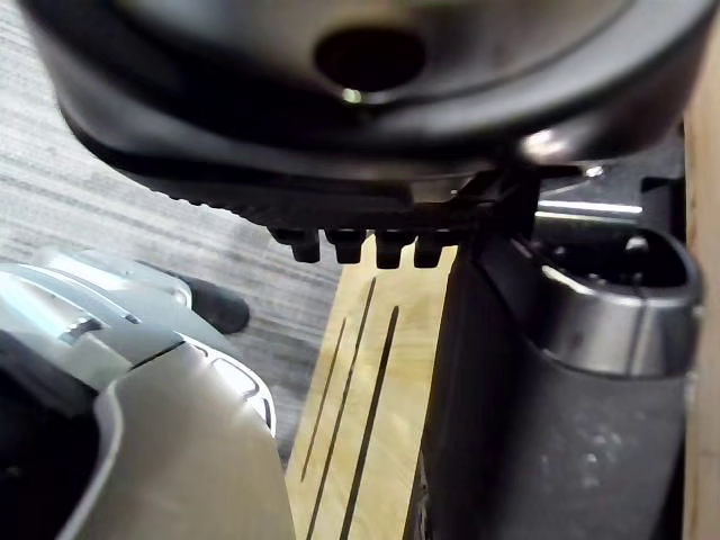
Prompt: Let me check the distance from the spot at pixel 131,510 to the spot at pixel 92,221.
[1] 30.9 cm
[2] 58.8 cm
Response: [2] 58.8 cm

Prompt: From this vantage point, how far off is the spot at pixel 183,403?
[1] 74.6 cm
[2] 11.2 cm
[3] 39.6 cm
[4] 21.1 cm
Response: [2] 11.2 cm

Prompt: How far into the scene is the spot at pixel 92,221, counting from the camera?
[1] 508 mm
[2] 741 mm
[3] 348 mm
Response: [1] 508 mm

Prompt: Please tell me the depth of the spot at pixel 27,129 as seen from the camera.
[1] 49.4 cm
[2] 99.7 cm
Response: [1] 49.4 cm

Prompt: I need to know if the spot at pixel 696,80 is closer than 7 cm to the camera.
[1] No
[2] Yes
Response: [2] Yes

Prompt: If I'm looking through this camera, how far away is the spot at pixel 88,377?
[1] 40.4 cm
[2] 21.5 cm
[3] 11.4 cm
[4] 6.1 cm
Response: [3] 11.4 cm

